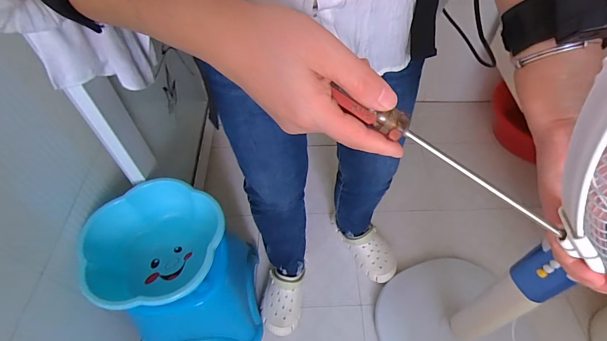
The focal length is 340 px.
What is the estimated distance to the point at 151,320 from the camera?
70.9 centimetres

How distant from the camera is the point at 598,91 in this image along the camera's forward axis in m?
0.171

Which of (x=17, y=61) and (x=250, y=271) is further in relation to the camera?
(x=250, y=271)

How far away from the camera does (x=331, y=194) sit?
1163mm

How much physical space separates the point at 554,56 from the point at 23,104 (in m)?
0.732

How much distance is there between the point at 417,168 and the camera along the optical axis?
4.030 feet

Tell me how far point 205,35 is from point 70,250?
0.664 metres

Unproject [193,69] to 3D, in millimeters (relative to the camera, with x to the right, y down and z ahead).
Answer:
(-360, -332, 1144)

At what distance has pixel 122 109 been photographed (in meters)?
0.669

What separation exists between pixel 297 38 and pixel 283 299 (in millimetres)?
825

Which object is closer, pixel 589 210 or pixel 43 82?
pixel 589 210

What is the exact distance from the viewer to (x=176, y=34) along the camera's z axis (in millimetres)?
213

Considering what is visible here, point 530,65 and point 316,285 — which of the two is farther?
point 316,285

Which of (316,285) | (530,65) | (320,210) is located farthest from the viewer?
(320,210)

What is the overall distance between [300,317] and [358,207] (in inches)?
13.54

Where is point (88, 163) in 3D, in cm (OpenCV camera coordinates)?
(-44.6, -1.3, 73.3)

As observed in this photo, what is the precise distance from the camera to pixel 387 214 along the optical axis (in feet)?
3.832

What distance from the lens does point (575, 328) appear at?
0.881m

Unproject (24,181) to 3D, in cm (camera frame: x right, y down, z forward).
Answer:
(-39.8, 1.7, 50.8)

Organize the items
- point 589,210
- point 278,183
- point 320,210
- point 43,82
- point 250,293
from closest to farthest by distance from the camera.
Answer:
point 589,210
point 278,183
point 43,82
point 250,293
point 320,210

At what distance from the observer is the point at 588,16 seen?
218 millimetres

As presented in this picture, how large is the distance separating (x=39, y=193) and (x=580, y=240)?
0.692 metres

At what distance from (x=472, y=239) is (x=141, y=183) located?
927 millimetres
